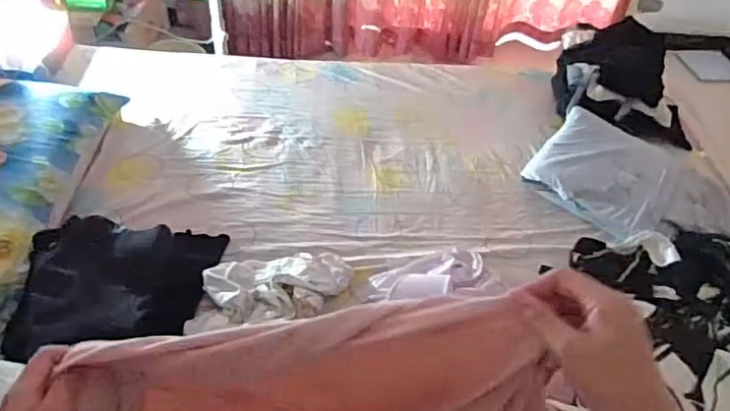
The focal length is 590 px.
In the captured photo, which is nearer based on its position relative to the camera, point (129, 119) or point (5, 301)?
point (5, 301)

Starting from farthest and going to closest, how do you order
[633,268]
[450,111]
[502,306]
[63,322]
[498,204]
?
1. [450,111]
2. [498,204]
3. [633,268]
4. [63,322]
5. [502,306]

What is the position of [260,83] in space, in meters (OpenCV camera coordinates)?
(-0.325, -0.380, 1.819)

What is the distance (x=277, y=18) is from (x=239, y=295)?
1727 mm

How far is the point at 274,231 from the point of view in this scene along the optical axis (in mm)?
1415

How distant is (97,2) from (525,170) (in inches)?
61.81

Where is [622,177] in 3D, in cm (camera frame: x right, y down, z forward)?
(65.2, -7.1, 148.6)

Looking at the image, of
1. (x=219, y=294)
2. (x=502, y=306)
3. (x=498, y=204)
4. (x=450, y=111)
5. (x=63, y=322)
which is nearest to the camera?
(x=502, y=306)

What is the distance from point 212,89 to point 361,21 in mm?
1232

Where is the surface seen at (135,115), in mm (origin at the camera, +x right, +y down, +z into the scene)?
(-643, -252, 1643)

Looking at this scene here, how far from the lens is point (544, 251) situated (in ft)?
4.706

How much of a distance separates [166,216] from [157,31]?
1107 mm

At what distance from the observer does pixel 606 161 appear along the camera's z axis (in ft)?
4.922

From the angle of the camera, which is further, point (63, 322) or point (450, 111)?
point (450, 111)

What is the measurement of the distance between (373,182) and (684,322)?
2.608 feet

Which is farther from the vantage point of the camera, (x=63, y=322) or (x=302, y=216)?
(x=302, y=216)

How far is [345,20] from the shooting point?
2.779m

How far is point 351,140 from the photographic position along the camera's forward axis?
1675 mm

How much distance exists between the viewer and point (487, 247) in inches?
55.10

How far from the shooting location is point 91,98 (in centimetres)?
156.8

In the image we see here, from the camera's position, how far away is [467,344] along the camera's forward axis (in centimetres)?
42.7

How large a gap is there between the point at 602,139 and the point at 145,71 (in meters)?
1.356

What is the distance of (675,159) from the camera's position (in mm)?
1617
